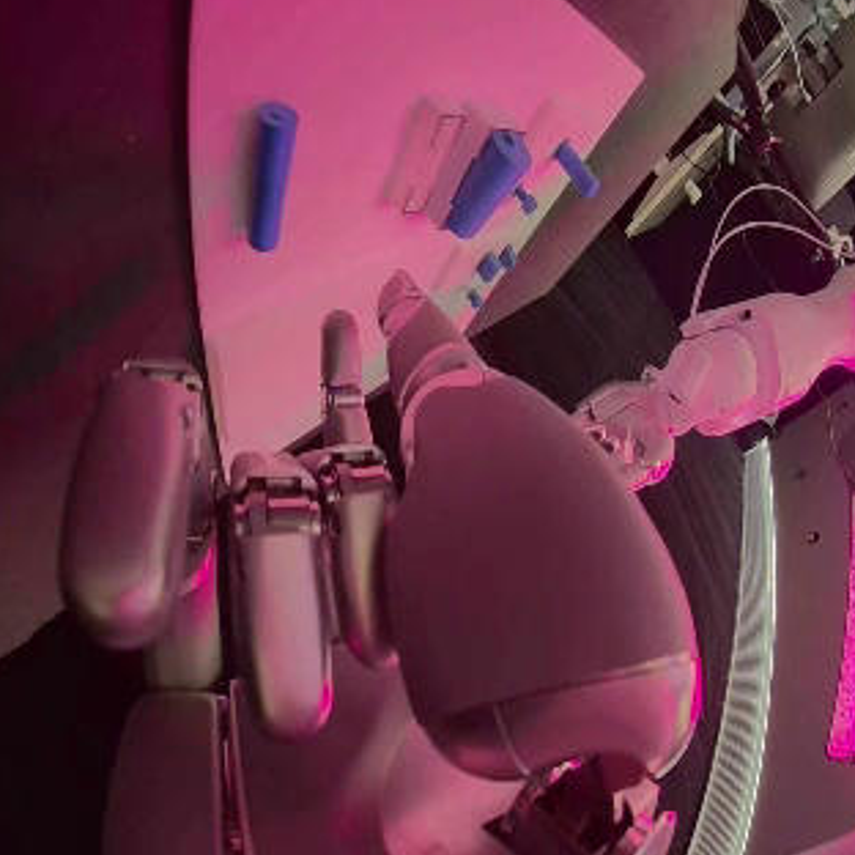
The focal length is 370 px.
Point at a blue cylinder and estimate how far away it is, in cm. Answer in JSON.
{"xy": [278, 127], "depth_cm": 10.1}
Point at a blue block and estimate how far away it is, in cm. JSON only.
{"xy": [571, 163], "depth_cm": 25.7}
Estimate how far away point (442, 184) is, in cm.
19.3
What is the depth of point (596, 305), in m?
1.759
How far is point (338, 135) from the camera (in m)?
0.138
